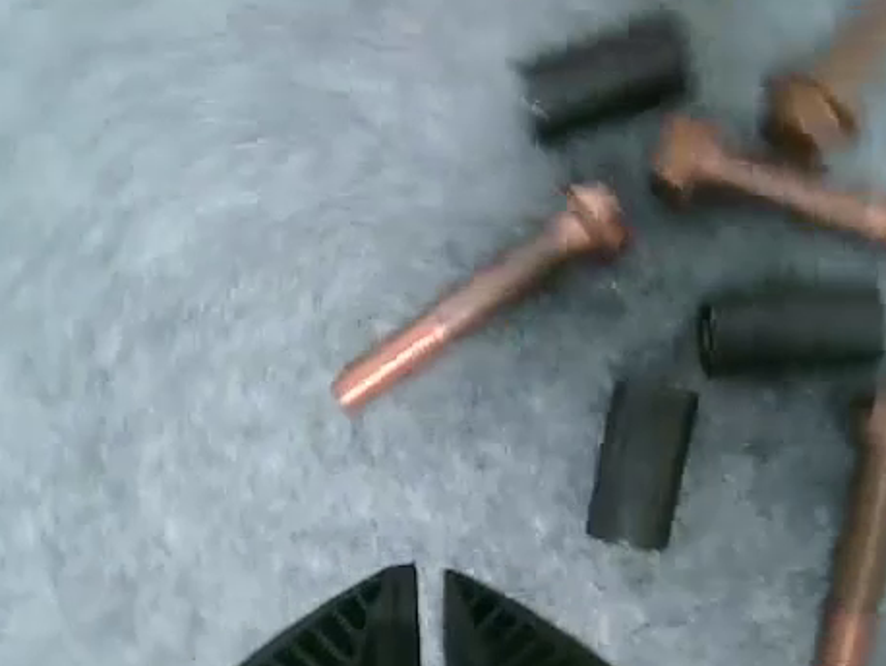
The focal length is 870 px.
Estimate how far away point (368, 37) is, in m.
0.202
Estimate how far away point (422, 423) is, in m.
0.202
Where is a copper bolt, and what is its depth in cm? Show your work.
Pixel: (484, 299)
Endpoints: (338, 375), (617, 204)
Size in the image = sqrt((617 - 338)^2 + (375 - 204)^2) = 327 px
Actual size: about 7.2 cm
Distance from the camera = focal length * actual size / size in the image = 870 * 7.2 / 327 = 19.2 cm
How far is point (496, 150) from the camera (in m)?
0.199
